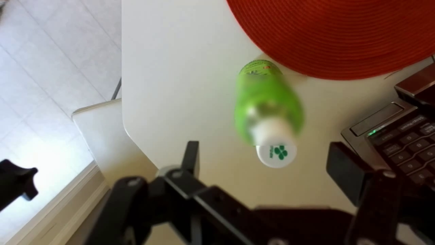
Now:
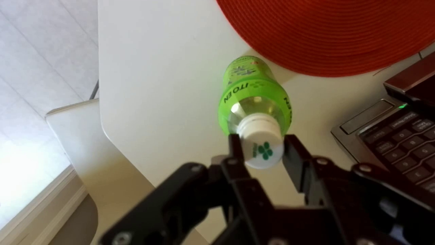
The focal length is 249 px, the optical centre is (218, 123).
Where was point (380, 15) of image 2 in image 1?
[391, 19]
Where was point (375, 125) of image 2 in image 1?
[384, 128]
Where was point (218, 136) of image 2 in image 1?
[231, 136]
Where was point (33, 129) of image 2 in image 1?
[60, 127]
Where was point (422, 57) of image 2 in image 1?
[434, 60]
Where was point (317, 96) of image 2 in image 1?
[328, 98]
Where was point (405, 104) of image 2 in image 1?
[415, 107]
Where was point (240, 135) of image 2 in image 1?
moved
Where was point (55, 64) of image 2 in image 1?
[80, 65]
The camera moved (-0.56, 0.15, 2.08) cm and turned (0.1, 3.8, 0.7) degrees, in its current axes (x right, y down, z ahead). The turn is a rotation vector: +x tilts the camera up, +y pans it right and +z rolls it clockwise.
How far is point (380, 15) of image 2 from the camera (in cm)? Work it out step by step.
Match in image 1: (391, 19)
Lens distortion: small
Without the rotation = (391, 19) rotated by (-0.1, -3.8, -0.7) degrees = (366, 22)
Disparity in x = 366 - 380 = -14 px
Pixels from centre = 366 - 218 = 148 px
Depth = (focal length * move right - pixels from centre * move ahead) / disparity = (249 * (-0.56) - 148 * 2.08) / (-14) = (-139.44 - 307.84) / (-14) = -447.28 / (-14) = 31.9 cm
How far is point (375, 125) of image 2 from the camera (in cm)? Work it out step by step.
Match in image 1: (384, 128)
Lens distortion: small
Without the rotation = (384, 128) rotated by (-0.1, -3.8, -0.7) degrees = (361, 126)
Disparity in x = 361 - 375 = -14 px
Pixels from centre = 361 - 218 = 143 px
Depth = (focal length * move right - pixels from centre * move ahead) / disparity = (249 * (-0.56) - 143 * 2.08) / (-14) = (-139.44 - 297.44) / (-14) = -436.88 / (-14) = 31.2 cm
